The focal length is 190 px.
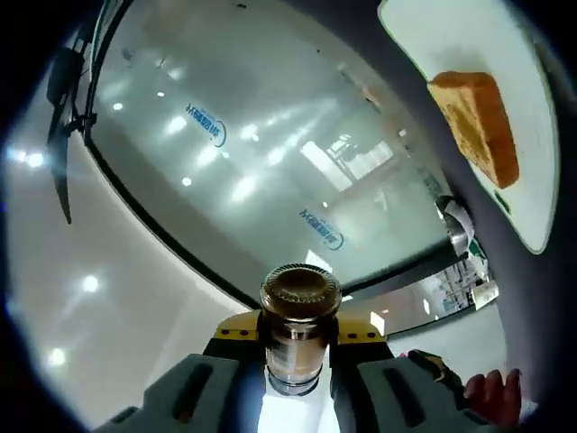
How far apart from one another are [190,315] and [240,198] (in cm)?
109.1

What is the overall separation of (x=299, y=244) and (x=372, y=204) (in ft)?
1.282

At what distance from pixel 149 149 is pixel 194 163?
365 millimetres

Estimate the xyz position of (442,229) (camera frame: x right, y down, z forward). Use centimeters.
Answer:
(63.7, 3.5, 67.0)

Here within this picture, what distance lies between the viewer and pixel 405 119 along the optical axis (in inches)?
18.50

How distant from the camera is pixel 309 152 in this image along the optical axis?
62.0 centimetres

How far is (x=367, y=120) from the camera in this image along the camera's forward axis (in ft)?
1.671

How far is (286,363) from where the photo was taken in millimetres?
89

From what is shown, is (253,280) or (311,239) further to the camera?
(253,280)

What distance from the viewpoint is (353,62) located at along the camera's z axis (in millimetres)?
401

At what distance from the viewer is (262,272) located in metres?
1.137

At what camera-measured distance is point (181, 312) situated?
3.747 ft

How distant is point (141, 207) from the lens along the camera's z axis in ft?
3.541

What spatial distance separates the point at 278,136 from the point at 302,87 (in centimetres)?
19.4

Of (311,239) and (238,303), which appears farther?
(238,303)

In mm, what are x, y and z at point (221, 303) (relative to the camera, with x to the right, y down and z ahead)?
(-657, 695, 1418)

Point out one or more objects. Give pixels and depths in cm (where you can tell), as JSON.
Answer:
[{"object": "pepper shaker", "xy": [297, 329], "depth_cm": 7.6}, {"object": "cutting board", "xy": [433, 45]}, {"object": "glass wall", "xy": [270, 162]}, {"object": "toast", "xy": [478, 126]}]

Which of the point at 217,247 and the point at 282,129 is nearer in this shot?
the point at 282,129
